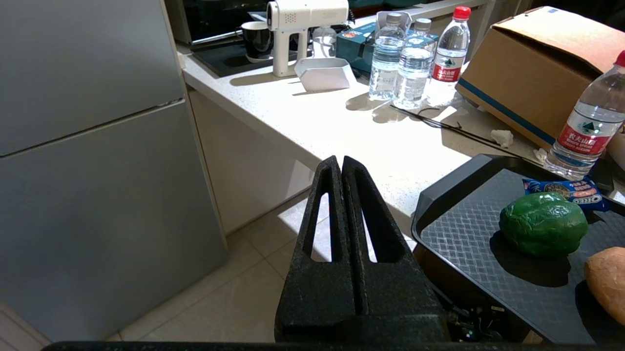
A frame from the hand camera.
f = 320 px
I need to know which of the spot at pixel (253, 321) and the green bell pepper seen at (542, 223) is farther from the camera.
The spot at pixel (253, 321).
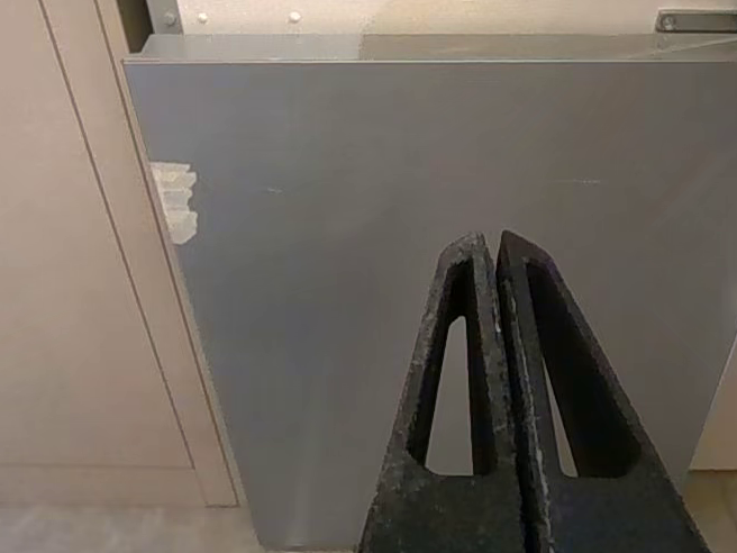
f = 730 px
I need to know which of the spot at pixel (118, 360) and the spot at pixel (647, 297) is farther from the camera.
The spot at pixel (118, 360).
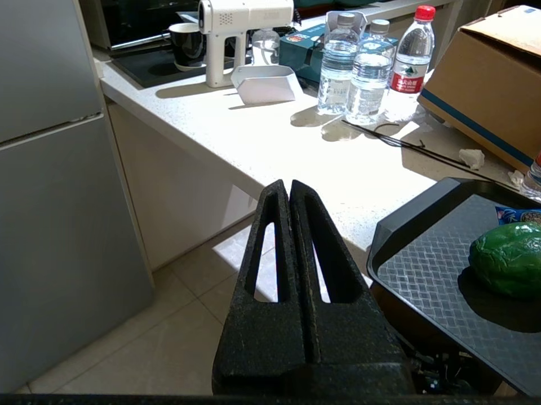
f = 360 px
I need to know which of the spot at pixel (175, 236) and the glossy dark-green bell pepper seen at (519, 266) is farther from the camera.
The spot at pixel (175, 236).
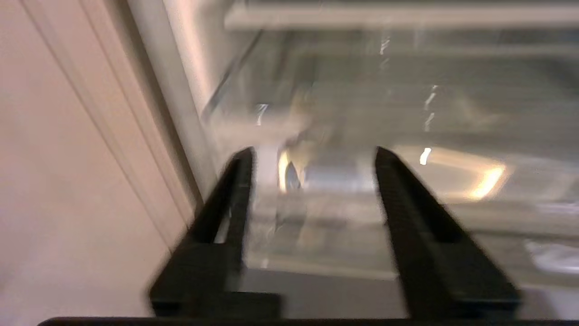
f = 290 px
I need to know which of the spot at pixel (191, 63) and the spot at pixel (209, 179) is farther from the camera.
The spot at pixel (209, 179).
